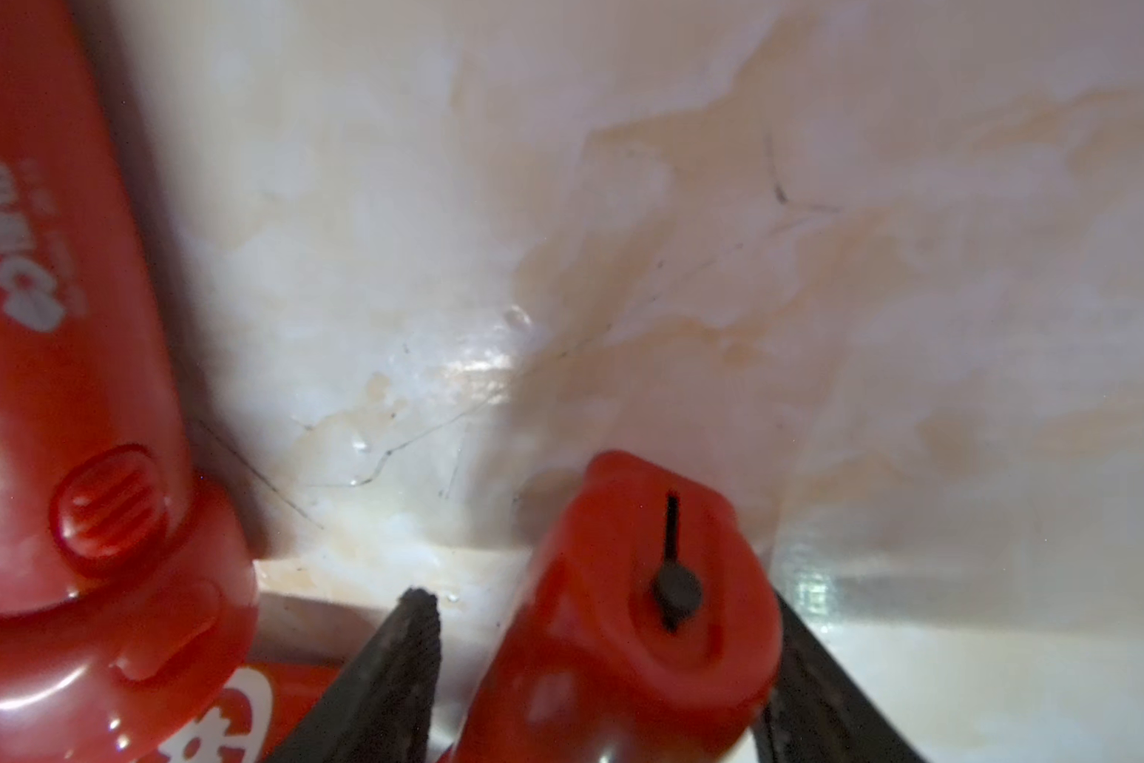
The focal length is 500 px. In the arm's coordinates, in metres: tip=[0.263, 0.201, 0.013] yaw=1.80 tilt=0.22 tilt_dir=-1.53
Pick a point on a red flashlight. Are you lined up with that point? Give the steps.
Red flashlight: pixel (650, 675)
Where the gripper would land: (599, 581)
Offset right in the image ~ 0.012 m
Offset up in the image ~ 0.031 m, after correcting for the viewing angle (in raw pixels, the point is below the landing spot)
Image right, in the arm's axes = (cos(yaw), sin(yaw)) = (cos(1.80), sin(1.80)) = (-0.227, 0.974)
Image up, in the arm's axes = (-sin(yaw), cos(yaw)) = (-0.974, -0.227)
Move = offset right * image right + offset up * image up = 0.012 * (-0.227, 0.974) + 0.031 * (-0.974, -0.227) = (-0.033, 0.005) m
Target = tip + move = (0.263, 0.201) + (-0.033, 0.005) = (0.230, 0.206) m
Length of the move = sqrt((-0.033)**2 + 0.005**2) = 0.033 m
Lined up (within 0.02 m)? 0.033 >= 0.02, so no
